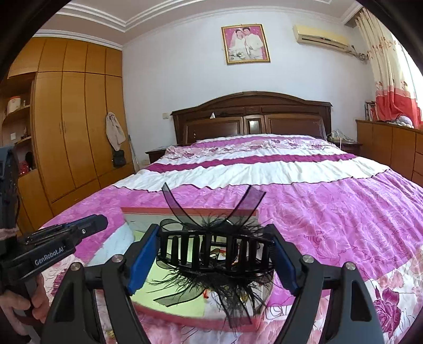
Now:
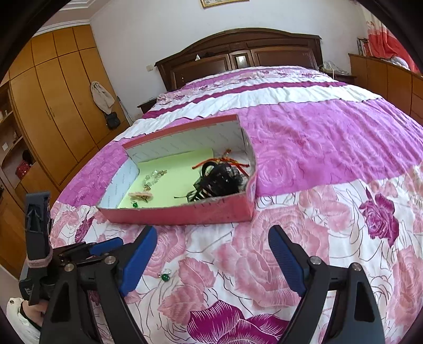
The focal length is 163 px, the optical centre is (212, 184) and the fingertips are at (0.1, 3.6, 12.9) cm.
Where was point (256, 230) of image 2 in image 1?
[262, 342]
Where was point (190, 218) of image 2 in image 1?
[189, 323]
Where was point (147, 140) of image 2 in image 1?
[149, 213]
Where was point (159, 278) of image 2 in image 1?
out of view
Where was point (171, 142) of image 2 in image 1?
[175, 222]
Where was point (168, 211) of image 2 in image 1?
[166, 315]
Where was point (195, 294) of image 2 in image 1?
out of view
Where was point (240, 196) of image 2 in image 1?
[252, 318]
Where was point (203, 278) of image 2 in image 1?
out of view
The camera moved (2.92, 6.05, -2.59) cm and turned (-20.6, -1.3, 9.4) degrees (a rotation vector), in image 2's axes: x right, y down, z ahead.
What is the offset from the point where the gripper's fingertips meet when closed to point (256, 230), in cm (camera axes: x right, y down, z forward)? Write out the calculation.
Match in image 1: (262, 342)
Lens distortion: too large to triangulate
Depth ≈ 18.5 cm
Right of the camera ≈ 5.4 cm
Down from the camera ≈ 5.6 cm
Offset = (right, down, depth) - fingertips = (5.4, 5.6, 18.5) - (0.1, 3.6, 12.9) = (5.3, 2.0, 5.6) cm
Would closing now pinch that exact spot? no
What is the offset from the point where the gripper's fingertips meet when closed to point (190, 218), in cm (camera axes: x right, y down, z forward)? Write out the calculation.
Match in image 1: (189, 323)
Lens distortion: too large to triangulate
Depth ≈ 21.2 cm
Right of the camera ≈ -2.9 cm
Down from the camera ≈ 4.6 cm
Offset = (right, down, depth) - fingertips = (-2.9, 4.6, 21.2) - (0.1, 3.6, 12.9) = (-3.0, 1.0, 8.3) cm
Would closing now pinch that exact spot? no
